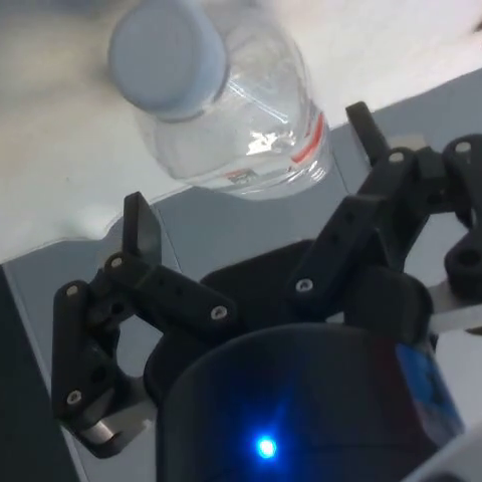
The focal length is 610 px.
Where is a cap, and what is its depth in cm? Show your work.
Position in the image: (169, 52)
Opposite edges: (122, 93), (212, 24)
Size in the image = sqrt((212 - 122)**2 + (93 - 24)**2) = 113 px
Actual size ~ 3.2 cm
Depth = focal length * actual size / size in the image = 610 * 3.2 / 113 = 17.3 cm
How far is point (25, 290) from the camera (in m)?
1.39
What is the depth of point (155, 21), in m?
0.17
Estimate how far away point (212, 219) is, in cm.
124.4
